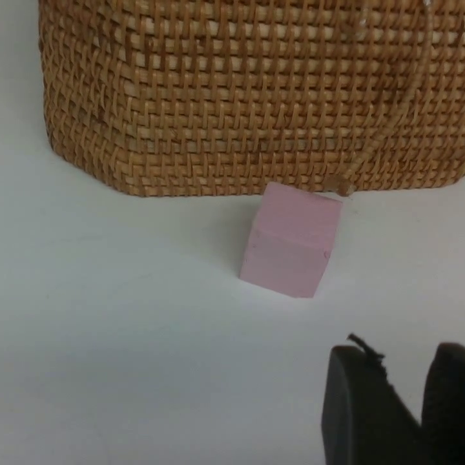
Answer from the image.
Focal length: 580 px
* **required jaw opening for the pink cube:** 0.034 meters.
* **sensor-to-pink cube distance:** 0.252 meters.
